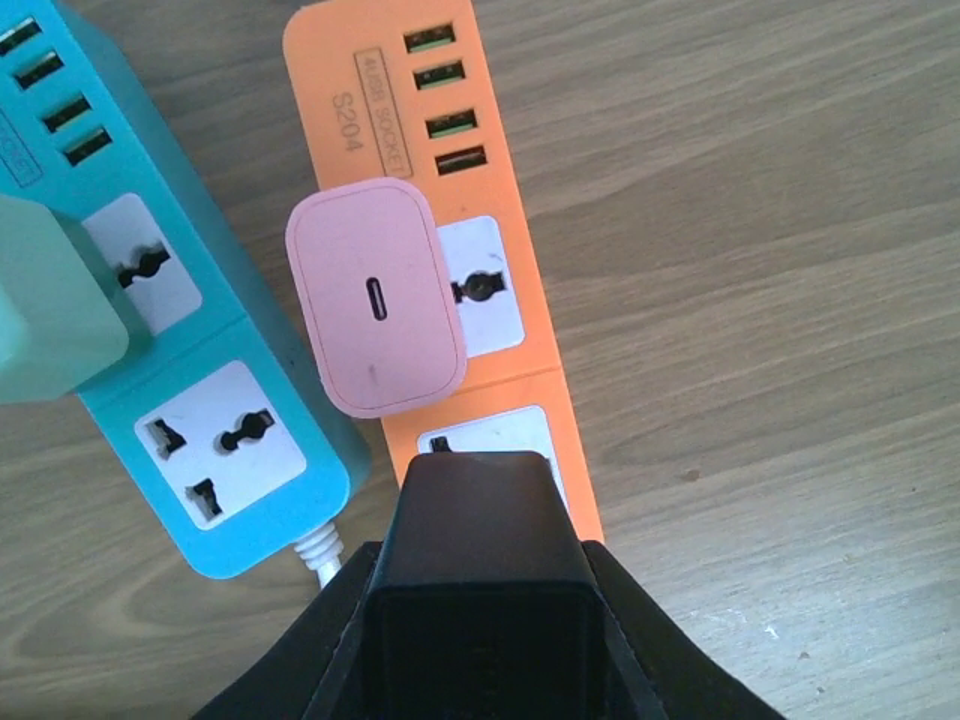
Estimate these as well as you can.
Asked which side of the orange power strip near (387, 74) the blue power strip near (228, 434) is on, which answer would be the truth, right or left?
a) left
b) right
a
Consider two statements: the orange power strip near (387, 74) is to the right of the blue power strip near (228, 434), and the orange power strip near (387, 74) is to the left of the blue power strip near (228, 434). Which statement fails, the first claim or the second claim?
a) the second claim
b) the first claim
a
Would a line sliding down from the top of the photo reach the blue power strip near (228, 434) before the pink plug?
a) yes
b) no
b
